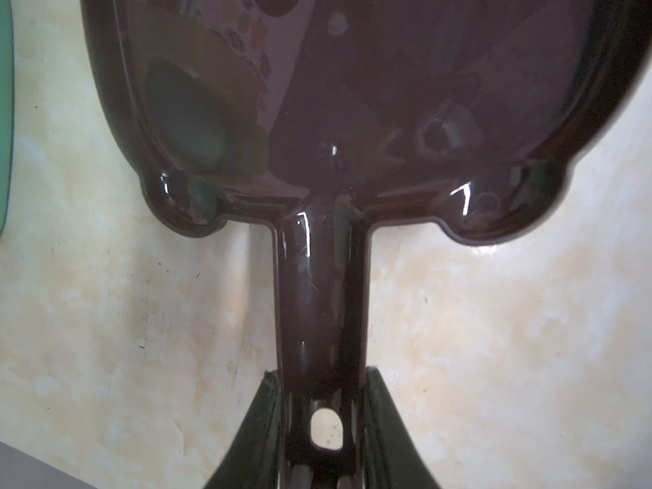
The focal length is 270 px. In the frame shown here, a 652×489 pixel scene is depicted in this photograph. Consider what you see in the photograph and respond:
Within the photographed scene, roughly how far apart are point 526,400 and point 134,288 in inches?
8.16

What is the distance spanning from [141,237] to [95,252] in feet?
0.109

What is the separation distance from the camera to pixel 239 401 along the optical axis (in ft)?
0.532

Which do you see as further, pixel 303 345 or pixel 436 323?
pixel 436 323

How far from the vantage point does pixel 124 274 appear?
0.150 metres

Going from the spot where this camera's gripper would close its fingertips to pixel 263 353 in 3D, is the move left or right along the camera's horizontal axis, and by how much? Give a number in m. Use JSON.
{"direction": "left", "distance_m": 0.030}

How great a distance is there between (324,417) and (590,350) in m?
0.122

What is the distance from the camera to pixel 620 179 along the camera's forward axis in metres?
0.102

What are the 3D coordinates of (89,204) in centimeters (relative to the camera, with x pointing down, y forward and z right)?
(-2.0, 14.1, -12.6)

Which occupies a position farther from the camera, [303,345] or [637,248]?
[637,248]

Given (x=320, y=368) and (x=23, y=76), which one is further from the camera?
(x=23, y=76)

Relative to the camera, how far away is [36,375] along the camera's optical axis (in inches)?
7.35

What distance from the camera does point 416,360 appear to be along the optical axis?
0.445 ft

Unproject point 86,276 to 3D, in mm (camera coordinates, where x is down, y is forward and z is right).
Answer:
(17, 155, -139)

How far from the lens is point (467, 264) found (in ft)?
0.390

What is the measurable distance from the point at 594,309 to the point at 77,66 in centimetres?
24.9

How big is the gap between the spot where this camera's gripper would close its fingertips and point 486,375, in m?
0.087

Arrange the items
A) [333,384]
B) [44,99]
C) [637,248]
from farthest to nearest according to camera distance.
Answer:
[44,99]
[637,248]
[333,384]

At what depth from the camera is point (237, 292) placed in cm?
14.1

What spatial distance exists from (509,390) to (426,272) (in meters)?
0.068

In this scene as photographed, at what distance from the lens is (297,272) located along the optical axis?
8.6 centimetres

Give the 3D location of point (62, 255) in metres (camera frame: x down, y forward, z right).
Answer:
(0.006, 0.153, -0.153)

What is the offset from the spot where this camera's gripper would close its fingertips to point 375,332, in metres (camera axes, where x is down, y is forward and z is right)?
(-0.008, 0.039, 0.028)

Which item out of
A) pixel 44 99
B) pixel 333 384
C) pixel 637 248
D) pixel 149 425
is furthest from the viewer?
pixel 149 425

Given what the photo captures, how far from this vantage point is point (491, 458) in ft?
0.475

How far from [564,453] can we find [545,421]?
19 mm

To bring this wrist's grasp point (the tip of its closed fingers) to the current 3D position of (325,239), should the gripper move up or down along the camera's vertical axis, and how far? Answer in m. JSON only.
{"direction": "up", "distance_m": 0.049}
